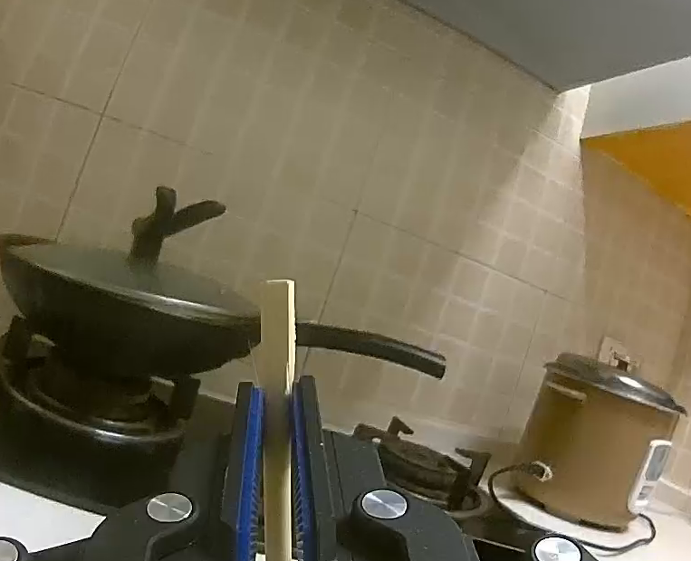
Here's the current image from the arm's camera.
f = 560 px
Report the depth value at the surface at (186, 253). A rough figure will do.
846 mm
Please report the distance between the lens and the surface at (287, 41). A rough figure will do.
872 mm
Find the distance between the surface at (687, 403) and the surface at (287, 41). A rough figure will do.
1231 mm
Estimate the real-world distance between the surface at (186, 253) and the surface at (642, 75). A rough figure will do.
941 mm
